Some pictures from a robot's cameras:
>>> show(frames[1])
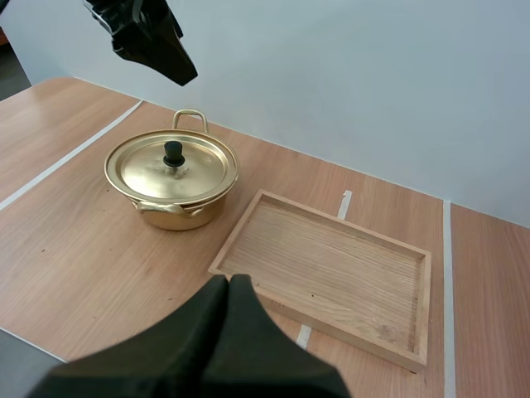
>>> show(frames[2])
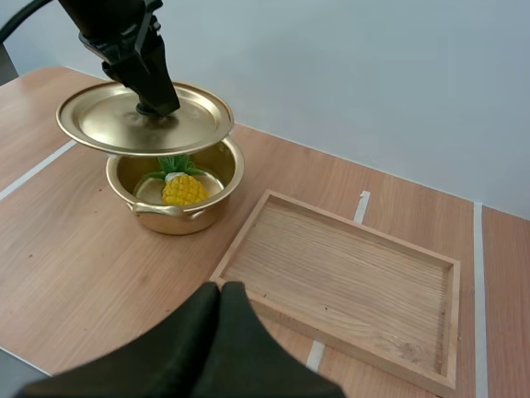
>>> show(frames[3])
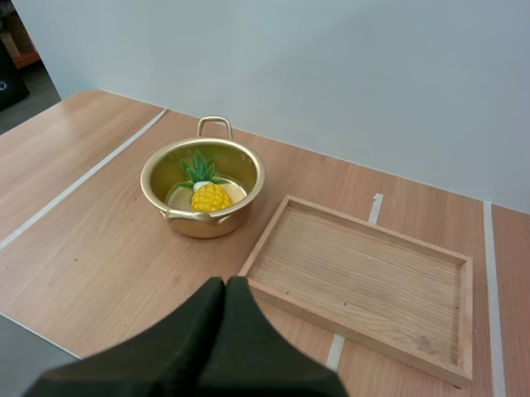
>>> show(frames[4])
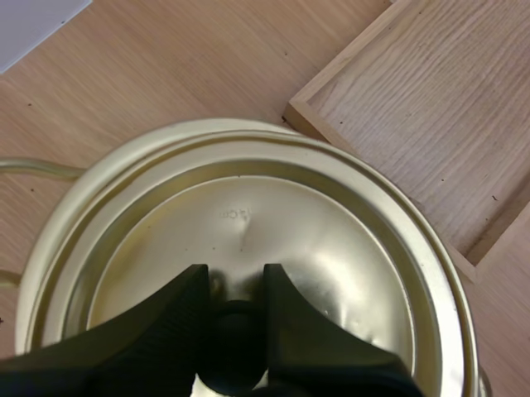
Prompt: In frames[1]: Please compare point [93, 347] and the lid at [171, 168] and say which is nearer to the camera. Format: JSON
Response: {"answer": "point [93, 347]"}

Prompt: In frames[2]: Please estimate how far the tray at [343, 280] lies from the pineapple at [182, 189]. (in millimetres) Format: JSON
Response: {"answer_mm": 219}

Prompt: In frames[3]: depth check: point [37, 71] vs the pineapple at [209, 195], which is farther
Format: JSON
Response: {"answer": "point [37, 71]"}

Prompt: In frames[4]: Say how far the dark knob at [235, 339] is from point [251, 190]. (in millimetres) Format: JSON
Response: {"answer_mm": 60}

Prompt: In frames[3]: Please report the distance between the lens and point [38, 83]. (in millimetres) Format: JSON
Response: {"answer_mm": 2134}

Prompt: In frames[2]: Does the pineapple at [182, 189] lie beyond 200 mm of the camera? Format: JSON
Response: {"answer": true}

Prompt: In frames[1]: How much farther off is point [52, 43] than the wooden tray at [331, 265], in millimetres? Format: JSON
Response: {"answer_mm": 221}

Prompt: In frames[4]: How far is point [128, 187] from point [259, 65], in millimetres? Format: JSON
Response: {"answer_mm": 135}

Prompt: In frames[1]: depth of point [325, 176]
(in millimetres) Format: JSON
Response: {"answer_mm": 560}

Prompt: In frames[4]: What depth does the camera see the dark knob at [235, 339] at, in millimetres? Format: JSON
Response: {"answer_mm": 114}

